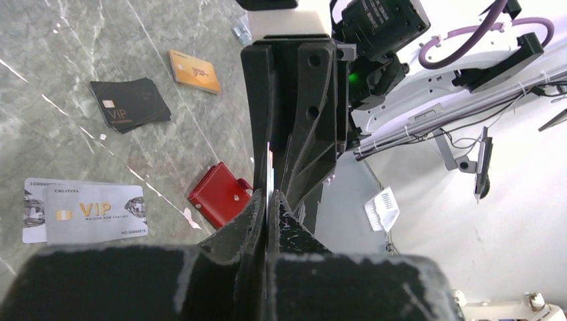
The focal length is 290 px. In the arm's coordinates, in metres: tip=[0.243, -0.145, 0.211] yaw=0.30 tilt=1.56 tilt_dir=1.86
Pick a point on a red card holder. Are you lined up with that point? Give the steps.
Red card holder: at (219, 197)
Spot straight below the gripper: (98, 271)
Offset right in the image ≈ 0.107 m
Offset up in the image ≈ 0.122 m
Image right, in the arm's axes = (cos(yaw), sin(yaw)) = (cos(0.30), sin(0.30)) = (0.955, 0.296)
Image up, in the arm's axes = (-sin(yaw), cos(yaw)) = (-0.296, 0.955)
Move = offset right · image right + offset up · image up = 0.107 · (0.955, 0.296) + 0.122 · (-0.296, 0.955) = (0.066, 0.148) m
Goal = tip + move = (0.243, -0.145) + (0.066, 0.148) = (0.309, 0.003) m
Distance to move = √(0.066² + 0.148²) = 0.162 m
Lined up (within 0.02 m)? 0.162 ≥ 0.02, so no
